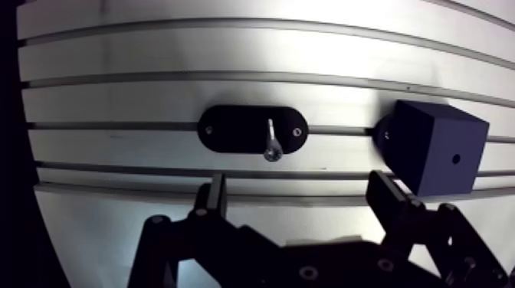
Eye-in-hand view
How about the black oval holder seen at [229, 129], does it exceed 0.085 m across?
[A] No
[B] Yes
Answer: A
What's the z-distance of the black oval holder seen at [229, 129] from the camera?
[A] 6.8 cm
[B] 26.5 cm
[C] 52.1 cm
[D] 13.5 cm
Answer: B
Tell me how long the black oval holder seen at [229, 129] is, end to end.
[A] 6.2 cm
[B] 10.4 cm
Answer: B
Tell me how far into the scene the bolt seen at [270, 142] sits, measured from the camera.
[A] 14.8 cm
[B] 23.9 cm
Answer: B
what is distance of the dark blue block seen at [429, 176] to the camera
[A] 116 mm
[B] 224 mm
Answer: B
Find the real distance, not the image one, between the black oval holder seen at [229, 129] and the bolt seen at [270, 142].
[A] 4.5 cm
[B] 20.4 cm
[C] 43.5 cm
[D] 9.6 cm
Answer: A
